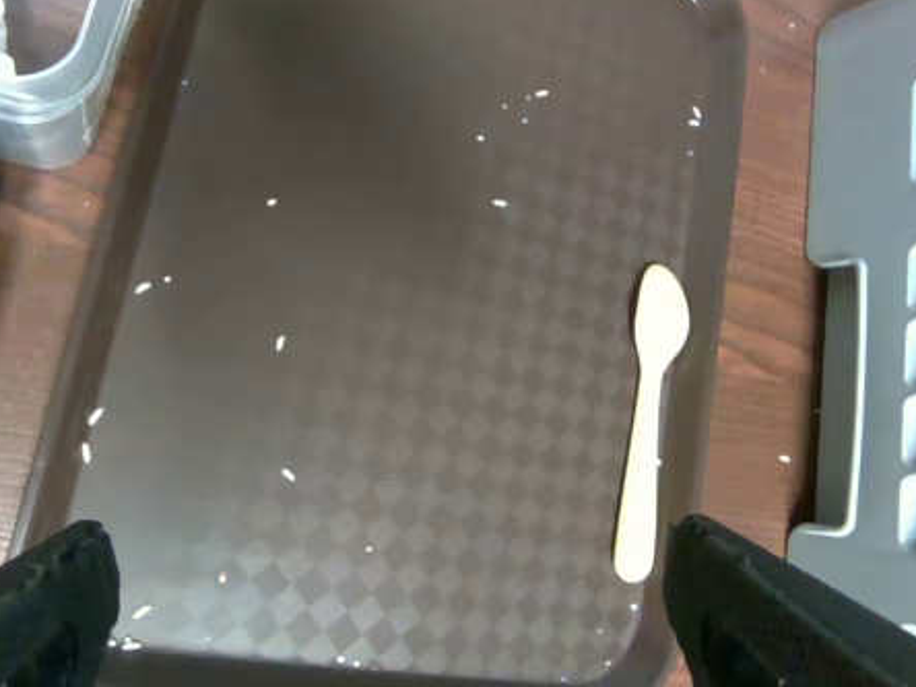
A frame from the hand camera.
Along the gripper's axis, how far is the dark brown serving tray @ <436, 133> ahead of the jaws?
Along where the gripper points, the separation between its tips and the dark brown serving tray @ <436, 133> is 25.7 centimeters.
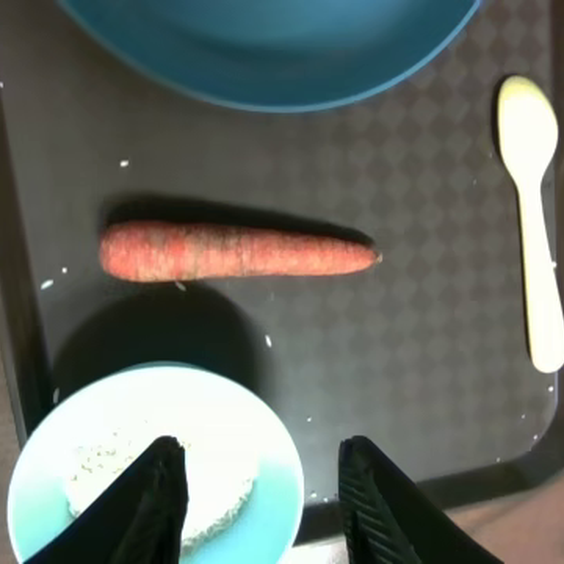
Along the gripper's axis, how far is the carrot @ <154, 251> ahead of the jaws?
Along where the gripper points, the separation between its tips and the carrot @ <154, 251> is 13.4 centimeters.
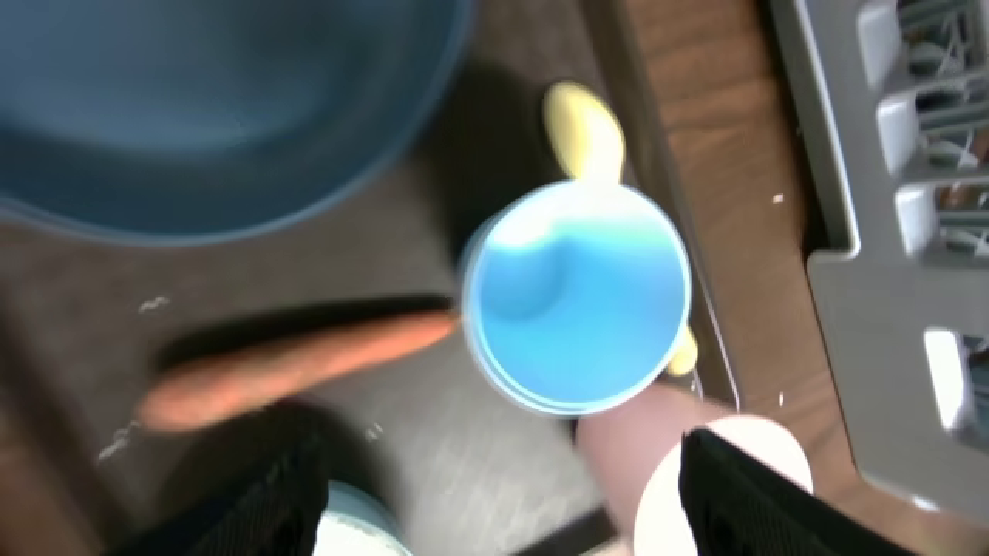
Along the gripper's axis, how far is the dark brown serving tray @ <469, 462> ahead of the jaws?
Along where the gripper points, the separation between its tips and the dark brown serving tray @ <469, 462> is 11.5 centimeters.
